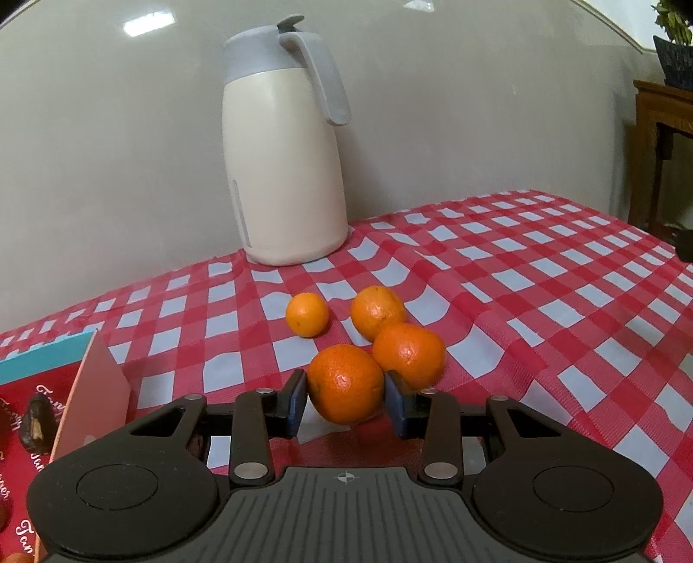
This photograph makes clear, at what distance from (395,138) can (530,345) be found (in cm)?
37.9

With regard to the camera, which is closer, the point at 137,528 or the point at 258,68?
the point at 137,528

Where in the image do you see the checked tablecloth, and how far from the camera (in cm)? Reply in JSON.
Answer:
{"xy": [519, 282], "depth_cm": 27.1}

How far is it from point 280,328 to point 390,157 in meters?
0.342

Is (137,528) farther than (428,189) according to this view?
No

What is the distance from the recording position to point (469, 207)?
0.461 meters

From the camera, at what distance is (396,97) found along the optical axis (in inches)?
16.56

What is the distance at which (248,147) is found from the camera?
0.284 metres

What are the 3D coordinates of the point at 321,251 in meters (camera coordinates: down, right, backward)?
(-0.052, -0.027, -0.352)

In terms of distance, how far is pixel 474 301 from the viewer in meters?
0.227

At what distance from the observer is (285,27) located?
0.756 ft

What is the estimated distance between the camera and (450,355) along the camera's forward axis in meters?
0.206

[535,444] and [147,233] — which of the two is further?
[147,233]

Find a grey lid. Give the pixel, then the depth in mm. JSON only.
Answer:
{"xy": [251, 55], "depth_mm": 241}

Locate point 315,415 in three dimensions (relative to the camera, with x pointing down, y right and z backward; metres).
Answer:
(0.065, -0.017, -0.176)

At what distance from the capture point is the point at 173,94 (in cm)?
31.9

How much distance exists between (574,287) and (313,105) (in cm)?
30.7

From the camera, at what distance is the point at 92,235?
0.358 meters

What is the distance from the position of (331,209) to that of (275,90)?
143 mm
